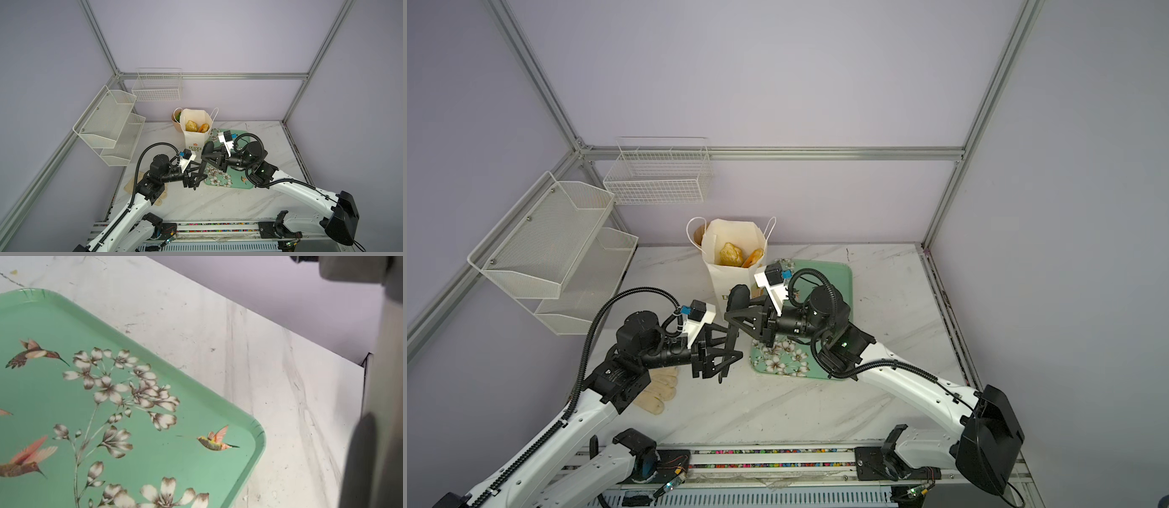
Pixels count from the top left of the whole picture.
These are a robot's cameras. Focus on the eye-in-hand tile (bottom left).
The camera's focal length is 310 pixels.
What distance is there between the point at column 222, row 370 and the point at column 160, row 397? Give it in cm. 12.5 cm
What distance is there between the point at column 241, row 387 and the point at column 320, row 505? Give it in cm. 21.9 cm
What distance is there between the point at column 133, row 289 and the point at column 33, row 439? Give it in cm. 36.1 cm
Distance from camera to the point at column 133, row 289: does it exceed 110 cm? No
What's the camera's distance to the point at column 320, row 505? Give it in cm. 40.3 cm
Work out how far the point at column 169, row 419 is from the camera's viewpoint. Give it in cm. 45.9 cm
